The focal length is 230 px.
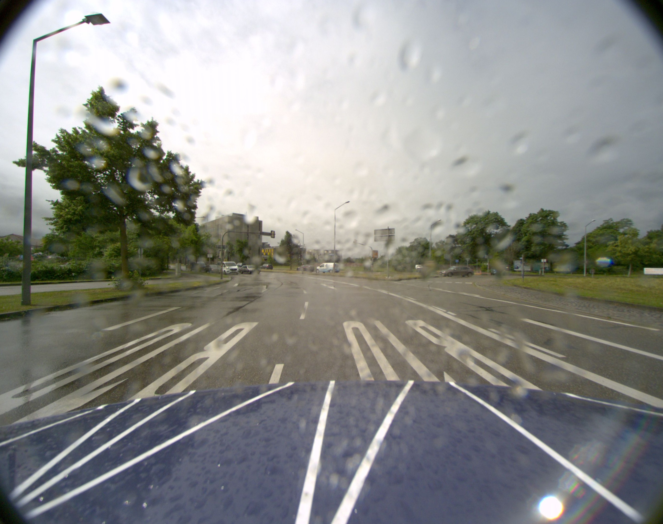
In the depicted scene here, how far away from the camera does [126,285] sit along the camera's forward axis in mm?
13033

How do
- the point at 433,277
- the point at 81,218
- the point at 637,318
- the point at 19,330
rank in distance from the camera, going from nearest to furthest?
the point at 19,330 → the point at 637,318 → the point at 81,218 → the point at 433,277

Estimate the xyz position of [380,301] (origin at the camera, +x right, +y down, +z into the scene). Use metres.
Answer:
(2.12, 1.63, 10.39)

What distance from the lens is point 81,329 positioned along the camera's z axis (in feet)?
20.1

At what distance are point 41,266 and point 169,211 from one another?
1341 cm

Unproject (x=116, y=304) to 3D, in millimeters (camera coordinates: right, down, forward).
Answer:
(-9259, 1695, 9950)

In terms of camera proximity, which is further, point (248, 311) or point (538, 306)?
point (538, 306)

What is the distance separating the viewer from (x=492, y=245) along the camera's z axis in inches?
3119

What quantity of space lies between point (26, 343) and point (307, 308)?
677 centimetres

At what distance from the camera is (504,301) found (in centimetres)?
984

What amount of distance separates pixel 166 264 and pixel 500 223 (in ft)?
287

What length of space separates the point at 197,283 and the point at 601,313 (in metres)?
23.4

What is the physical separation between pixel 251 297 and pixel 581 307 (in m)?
13.3

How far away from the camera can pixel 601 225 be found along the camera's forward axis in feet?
219

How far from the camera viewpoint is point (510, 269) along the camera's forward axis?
59734 mm

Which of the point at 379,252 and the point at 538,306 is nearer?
the point at 538,306

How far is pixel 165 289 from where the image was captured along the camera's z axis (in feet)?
47.8

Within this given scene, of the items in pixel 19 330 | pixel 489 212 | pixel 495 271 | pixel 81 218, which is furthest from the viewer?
pixel 489 212

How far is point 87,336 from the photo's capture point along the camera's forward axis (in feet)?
17.9

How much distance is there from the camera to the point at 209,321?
22.4ft

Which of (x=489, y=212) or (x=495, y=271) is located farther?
(x=489, y=212)

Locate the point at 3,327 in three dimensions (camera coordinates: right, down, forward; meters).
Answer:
(-9.02, 1.72, 6.37)

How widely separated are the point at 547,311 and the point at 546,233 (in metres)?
71.4
